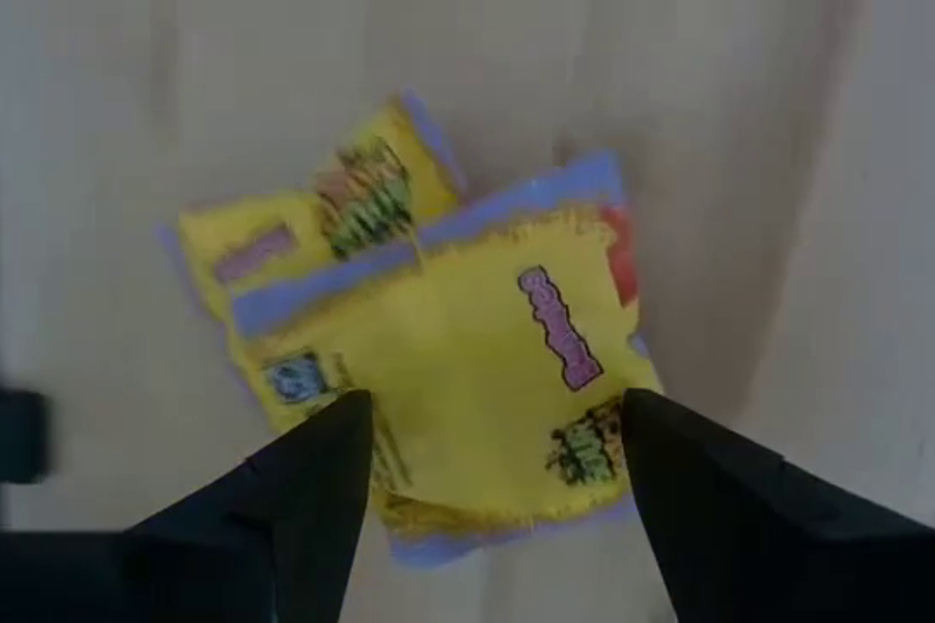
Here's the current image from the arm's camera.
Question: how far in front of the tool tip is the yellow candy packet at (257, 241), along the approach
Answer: 1.8 centimetres.

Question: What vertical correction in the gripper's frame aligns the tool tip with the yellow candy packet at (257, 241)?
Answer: 2.9 centimetres up.

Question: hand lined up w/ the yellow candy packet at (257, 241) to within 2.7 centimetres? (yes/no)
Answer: No.

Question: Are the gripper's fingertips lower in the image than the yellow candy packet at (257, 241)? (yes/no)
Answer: Yes.

